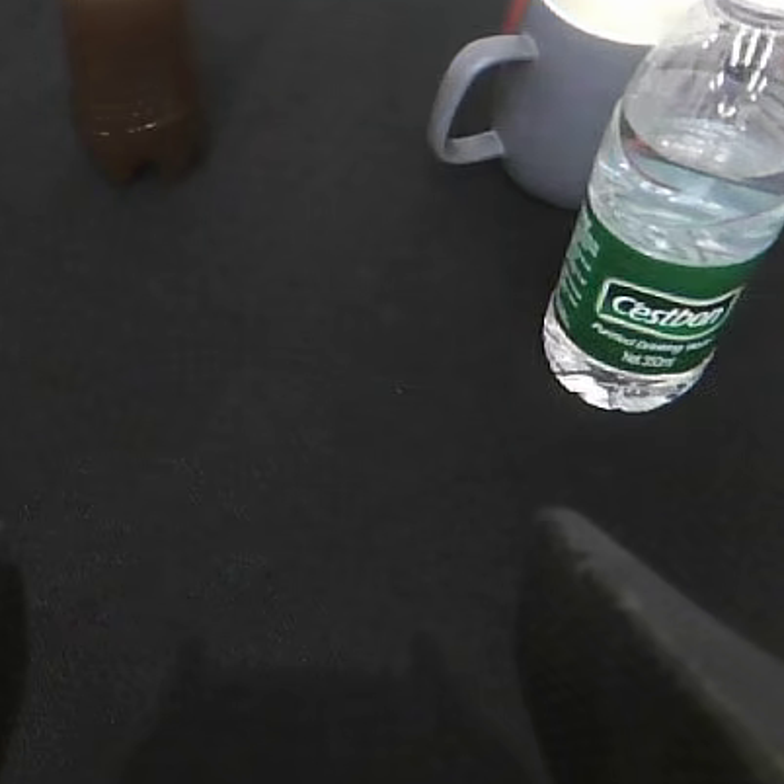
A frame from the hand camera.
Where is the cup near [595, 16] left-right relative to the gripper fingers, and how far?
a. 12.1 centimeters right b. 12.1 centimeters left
a.
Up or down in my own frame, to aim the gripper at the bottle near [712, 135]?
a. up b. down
a.
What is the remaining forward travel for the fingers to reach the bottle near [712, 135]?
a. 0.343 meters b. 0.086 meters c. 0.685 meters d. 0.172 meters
d.
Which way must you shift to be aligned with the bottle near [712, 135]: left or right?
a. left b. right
b.
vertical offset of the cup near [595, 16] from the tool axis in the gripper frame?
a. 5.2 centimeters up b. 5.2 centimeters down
a.
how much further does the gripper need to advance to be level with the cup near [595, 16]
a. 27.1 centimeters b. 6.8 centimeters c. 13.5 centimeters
a.
